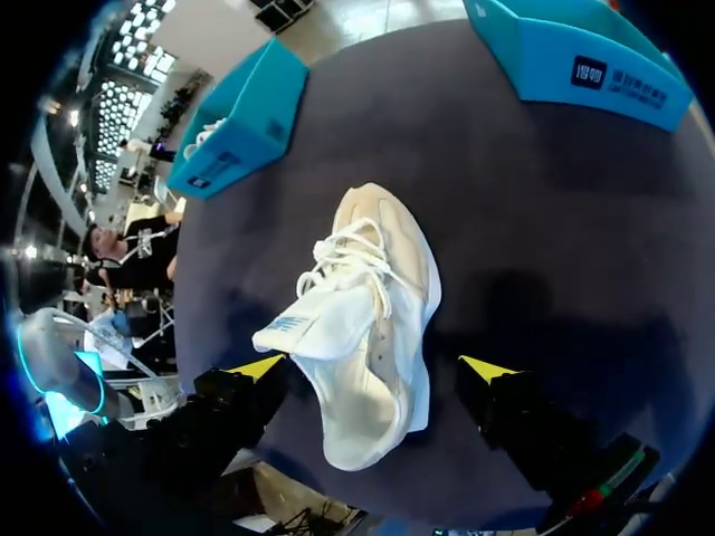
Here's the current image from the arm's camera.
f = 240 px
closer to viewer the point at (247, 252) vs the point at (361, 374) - The point at (361, 374).
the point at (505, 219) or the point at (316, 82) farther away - The point at (316, 82).
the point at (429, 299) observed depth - 0.226 metres.
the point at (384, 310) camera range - 0.166 metres.
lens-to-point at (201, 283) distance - 0.492 metres.
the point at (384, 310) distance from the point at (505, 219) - 0.169 metres.
